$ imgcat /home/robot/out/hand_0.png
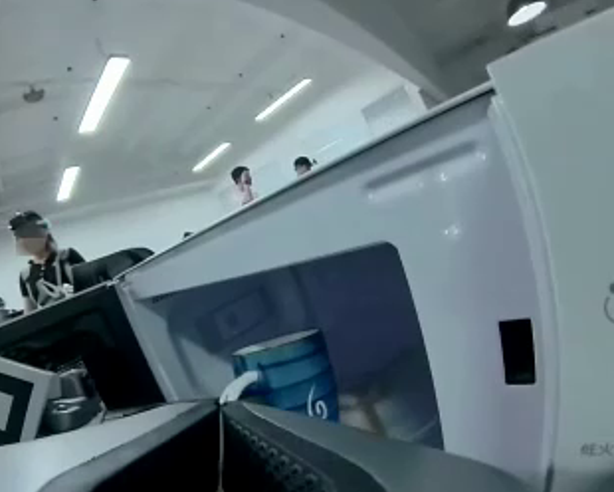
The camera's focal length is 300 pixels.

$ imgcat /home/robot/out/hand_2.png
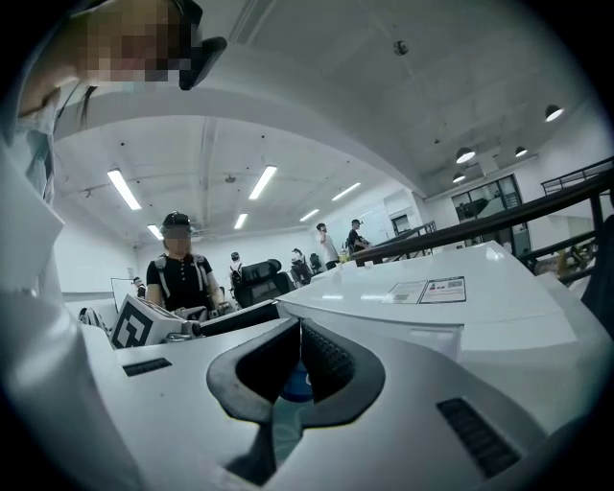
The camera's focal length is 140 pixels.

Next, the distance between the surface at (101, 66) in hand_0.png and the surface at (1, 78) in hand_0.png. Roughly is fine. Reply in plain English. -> The estimated distance from the surface at (1, 78) in hand_0.png to the surface at (101, 66) in hand_0.png is 1.2 meters.
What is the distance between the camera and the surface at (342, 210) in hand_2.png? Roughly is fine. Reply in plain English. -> Measured from the camera, the surface at (342, 210) in hand_2.png is 5.4 meters away.
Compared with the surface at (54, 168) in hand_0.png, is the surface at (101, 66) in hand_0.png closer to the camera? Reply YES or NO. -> YES
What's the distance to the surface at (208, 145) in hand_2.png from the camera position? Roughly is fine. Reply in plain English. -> The surface at (208, 145) in hand_2.png has a depth from the camera of 1.9 meters.
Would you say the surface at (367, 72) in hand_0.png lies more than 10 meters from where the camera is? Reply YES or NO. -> NO
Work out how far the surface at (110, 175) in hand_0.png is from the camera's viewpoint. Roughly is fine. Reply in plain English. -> The scene depth at the surface at (110, 175) in hand_0.png is 4.8 meters.
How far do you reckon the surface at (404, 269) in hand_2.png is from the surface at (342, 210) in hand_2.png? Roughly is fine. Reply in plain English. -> The distance of the surface at (404, 269) in hand_2.png from the surface at (342, 210) in hand_2.png is about 5.5 meters.
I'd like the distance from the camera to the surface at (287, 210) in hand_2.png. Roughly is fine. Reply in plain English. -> The camera sees the surface at (287, 210) in hand_2.png at a depth of 5.9 meters.
